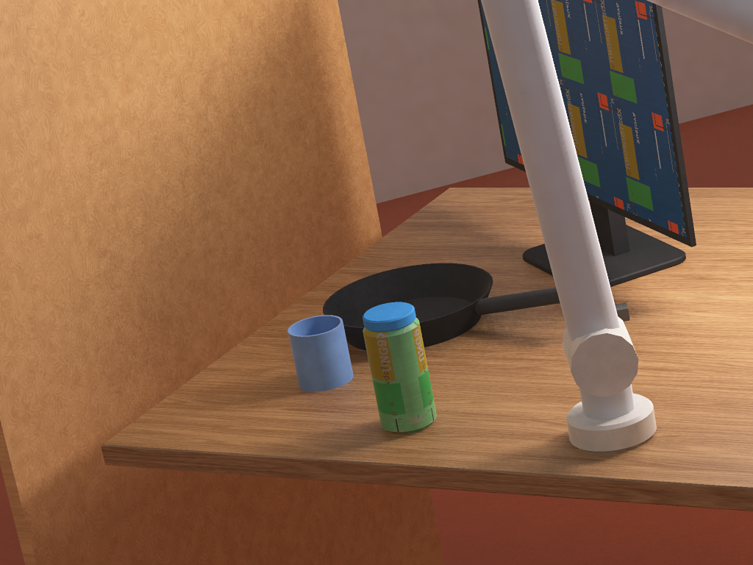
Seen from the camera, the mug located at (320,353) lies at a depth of 3.30 m.
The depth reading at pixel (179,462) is 3.22 m.
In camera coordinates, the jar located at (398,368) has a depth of 3.09 m.
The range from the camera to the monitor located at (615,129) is 3.43 m.
